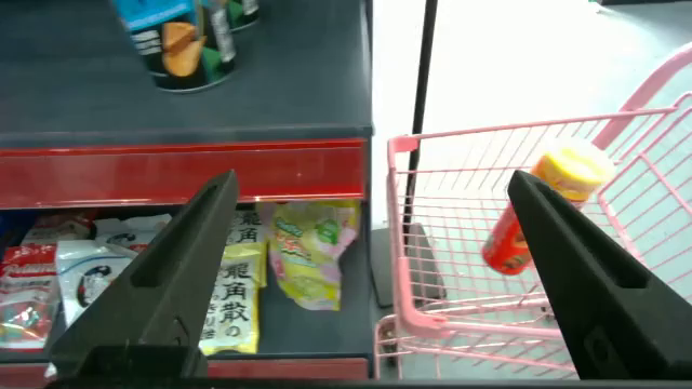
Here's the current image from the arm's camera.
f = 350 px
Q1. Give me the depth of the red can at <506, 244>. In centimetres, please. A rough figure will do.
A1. approximately 46 cm

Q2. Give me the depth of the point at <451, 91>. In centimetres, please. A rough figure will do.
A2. approximately 196 cm

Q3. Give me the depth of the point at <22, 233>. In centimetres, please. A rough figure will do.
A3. approximately 66 cm

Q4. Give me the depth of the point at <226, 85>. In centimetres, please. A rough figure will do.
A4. approximately 26 cm

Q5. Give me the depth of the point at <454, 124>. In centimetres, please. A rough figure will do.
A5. approximately 176 cm

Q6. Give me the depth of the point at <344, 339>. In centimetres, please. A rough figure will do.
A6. approximately 52 cm

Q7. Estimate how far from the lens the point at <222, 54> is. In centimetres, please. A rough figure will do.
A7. approximately 25 cm

